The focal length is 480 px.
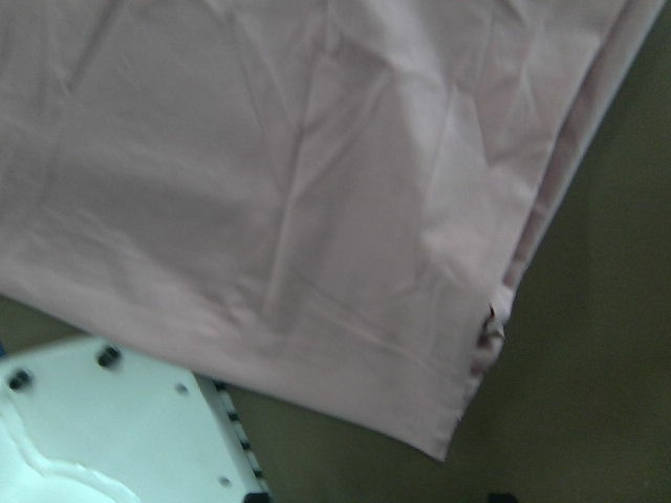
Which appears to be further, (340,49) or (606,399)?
(606,399)

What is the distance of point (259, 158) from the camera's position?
0.765 feet

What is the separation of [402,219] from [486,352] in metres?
0.078

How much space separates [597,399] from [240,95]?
9.01 inches

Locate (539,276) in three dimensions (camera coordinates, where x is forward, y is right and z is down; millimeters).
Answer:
(229, 96, 12)

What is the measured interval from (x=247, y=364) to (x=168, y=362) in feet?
0.145

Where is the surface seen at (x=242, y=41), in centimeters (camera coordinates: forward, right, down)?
(22.0, -4.3, -9.5)

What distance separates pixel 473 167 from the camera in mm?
219

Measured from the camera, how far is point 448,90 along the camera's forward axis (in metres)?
0.213

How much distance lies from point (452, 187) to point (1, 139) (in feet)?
0.746

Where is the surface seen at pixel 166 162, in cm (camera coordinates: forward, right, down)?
(23.9, -8.4, -4.3)

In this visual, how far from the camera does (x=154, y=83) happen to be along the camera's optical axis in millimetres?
230

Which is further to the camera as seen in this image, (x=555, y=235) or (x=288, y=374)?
(x=288, y=374)

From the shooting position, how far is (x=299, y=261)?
24.2 centimetres

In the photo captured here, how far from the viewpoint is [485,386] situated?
0.248 m

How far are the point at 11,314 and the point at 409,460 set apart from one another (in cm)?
23.9

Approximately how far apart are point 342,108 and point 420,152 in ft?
0.135

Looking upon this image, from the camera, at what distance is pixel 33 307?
10.65 inches

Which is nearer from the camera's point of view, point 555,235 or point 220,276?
point 555,235

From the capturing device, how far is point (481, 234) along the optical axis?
224mm

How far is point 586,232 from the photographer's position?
22.1 centimetres
